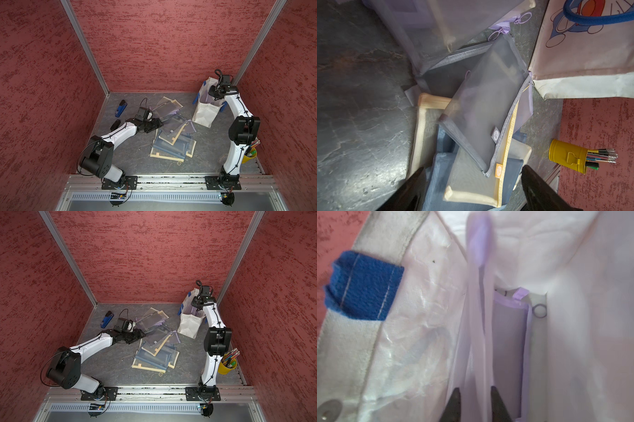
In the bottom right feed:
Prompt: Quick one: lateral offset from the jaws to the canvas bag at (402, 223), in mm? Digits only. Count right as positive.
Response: -48

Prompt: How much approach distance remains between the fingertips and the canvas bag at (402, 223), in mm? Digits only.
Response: 54

